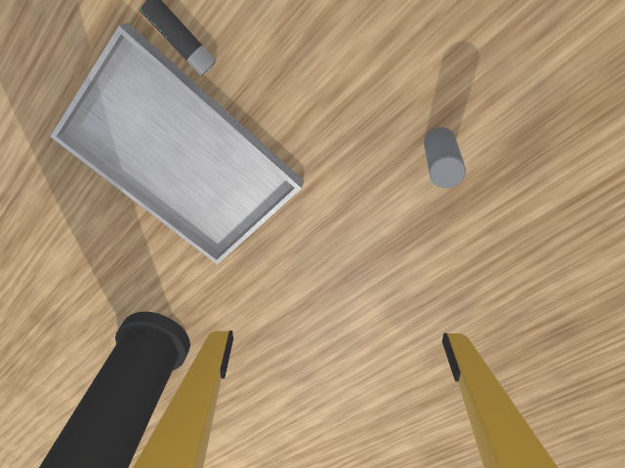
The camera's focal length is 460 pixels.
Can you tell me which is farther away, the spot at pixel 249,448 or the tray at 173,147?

The spot at pixel 249,448.

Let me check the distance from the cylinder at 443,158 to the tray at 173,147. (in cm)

24.7 cm.

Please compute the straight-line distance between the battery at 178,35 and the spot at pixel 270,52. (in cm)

7.3 cm.

